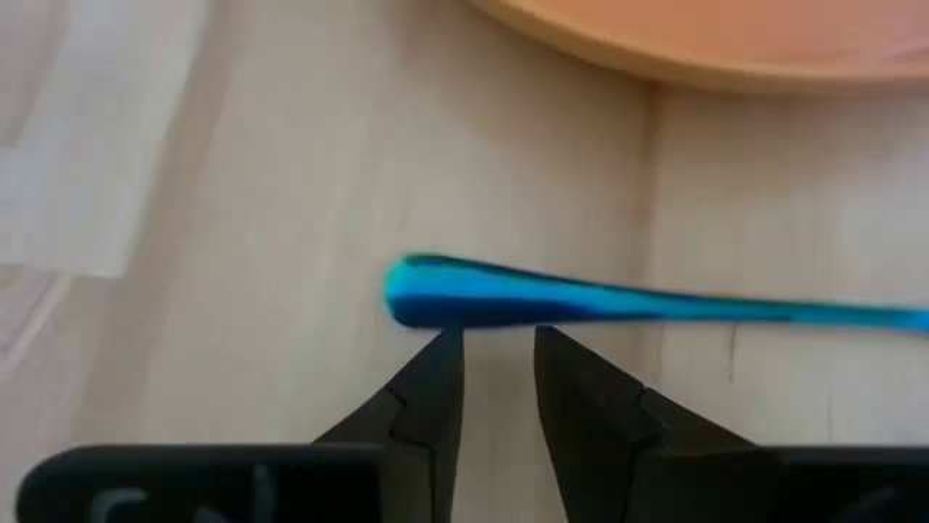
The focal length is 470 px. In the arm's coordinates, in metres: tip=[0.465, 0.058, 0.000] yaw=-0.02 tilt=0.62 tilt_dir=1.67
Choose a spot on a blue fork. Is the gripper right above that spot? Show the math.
Blue fork: pixel (446, 291)
Where the gripper would land: (506, 347)
Gap right in the image ~ -0.014 m
Gap up in the image ~ 0.013 m
Image right, in the arm's axes = (cos(yaw), sin(yaw)) = (cos(-0.02), sin(-0.02)) = (1.000, -0.020)
Image up, in the arm's axes = (-sin(yaw), cos(yaw)) = (0.020, 1.000)
Move = gap right * image right + gap up * image up = -0.014 * (1.000, -0.020) + 0.013 * (0.020, 1.000) = (-0.014, 0.013) m
Target = tip + move = (0.465, 0.058) + (-0.014, 0.013) = (0.451, 0.071) m
Length of the move = sqrt((-0.014)**2 + 0.013**2) = 0.019 m
Lined up (within 0.02 m)? 0.019 < 0.02, so yes
